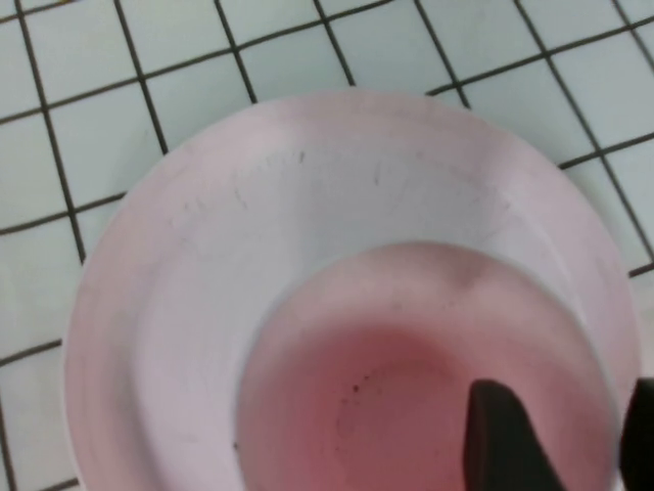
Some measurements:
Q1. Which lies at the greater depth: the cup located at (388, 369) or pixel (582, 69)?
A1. Pixel (582, 69)

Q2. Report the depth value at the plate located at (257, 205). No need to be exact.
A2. 27 cm

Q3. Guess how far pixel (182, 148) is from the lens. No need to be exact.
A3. 26 cm

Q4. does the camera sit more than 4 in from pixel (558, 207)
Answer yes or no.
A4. Yes

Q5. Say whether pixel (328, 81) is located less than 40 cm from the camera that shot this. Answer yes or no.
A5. Yes

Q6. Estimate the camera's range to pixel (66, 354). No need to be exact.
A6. 24 cm

